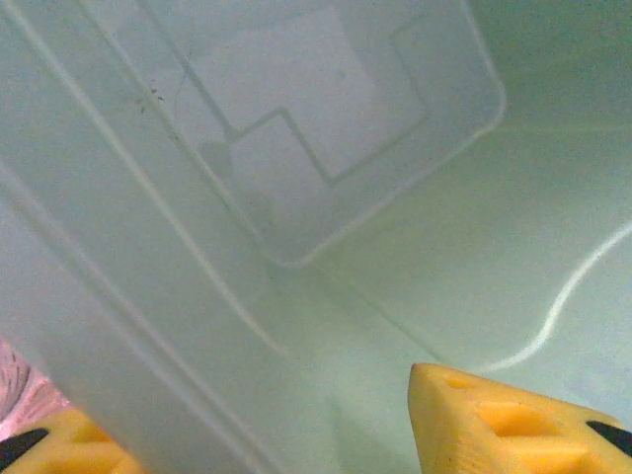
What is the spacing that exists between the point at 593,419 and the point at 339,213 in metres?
0.196

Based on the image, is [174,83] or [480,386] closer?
[480,386]

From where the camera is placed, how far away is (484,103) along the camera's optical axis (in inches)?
10.47

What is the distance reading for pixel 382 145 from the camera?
254 millimetres

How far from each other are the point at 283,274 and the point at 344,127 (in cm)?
9.9

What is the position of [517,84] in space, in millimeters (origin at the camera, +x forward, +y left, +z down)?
(256, -138, -102)

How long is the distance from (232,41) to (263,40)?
0.69 inches

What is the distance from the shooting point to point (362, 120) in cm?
24.8

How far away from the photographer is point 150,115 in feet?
0.663

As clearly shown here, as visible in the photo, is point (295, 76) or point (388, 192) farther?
point (388, 192)

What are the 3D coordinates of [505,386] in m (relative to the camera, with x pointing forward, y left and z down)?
(0.076, -0.038, 0.029)

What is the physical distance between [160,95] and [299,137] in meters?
0.082

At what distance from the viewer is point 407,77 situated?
25.1cm

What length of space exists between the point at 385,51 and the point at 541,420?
232 millimetres

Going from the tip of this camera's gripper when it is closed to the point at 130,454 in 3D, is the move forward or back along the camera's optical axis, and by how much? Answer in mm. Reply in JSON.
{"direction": "back", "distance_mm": 36}

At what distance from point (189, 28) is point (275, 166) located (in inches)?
3.46

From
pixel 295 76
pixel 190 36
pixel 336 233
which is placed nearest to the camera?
pixel 190 36

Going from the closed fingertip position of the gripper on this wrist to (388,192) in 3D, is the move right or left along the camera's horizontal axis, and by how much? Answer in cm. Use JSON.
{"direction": "right", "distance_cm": 5.1}

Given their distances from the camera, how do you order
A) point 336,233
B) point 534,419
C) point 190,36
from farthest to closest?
point 336,233
point 190,36
point 534,419

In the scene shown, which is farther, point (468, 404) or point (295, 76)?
point (295, 76)

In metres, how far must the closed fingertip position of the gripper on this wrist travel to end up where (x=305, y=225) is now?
0.162

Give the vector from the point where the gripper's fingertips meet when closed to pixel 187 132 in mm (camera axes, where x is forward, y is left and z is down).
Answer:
(125, 70, -95)

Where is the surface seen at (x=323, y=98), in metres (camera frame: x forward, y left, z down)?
(0.239, -0.008, -0.086)

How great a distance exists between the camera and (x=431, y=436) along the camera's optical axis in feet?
0.260

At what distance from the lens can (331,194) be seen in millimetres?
250

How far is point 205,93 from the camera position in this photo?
8.61 inches

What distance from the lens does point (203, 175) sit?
0.222 meters
